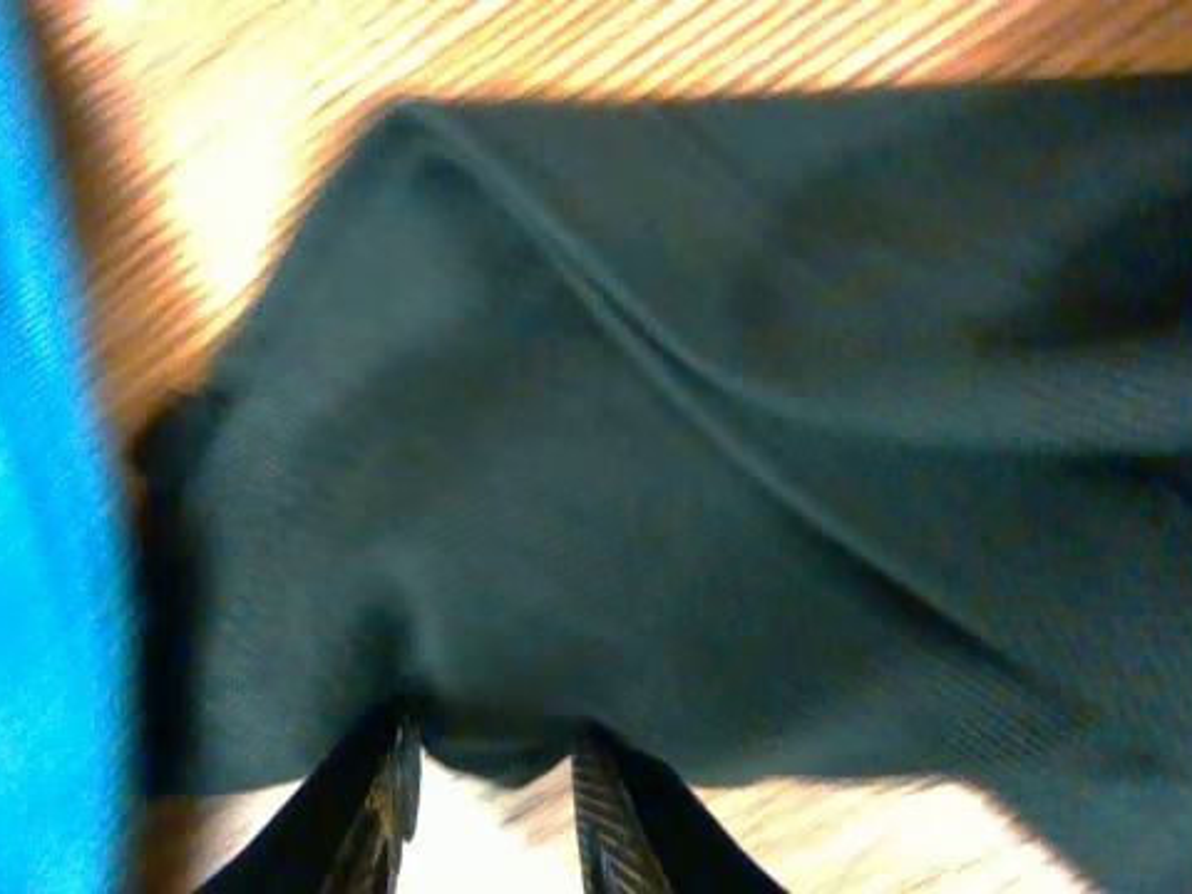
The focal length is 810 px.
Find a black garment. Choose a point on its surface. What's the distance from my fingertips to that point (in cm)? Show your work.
Where the fingertips would meet: pixel (495, 740), depth ≈ 9.5 cm
Black garment: pixel (738, 430), depth ≈ 9.3 cm
Forward = object depth − fingertip depth = 9.3 − 9.5 = -0.2 cm
Right of the fingertips ≈ 2.8 cm
Down from the fingertips ≈ -3.6 cm
Distance = √(forward² + right² + down²) = √((-0.2)² + 2.8² + (-3.6)²) = 4.6 cm
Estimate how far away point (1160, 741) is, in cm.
9.4
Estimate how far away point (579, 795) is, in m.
0.100
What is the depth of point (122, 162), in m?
0.099
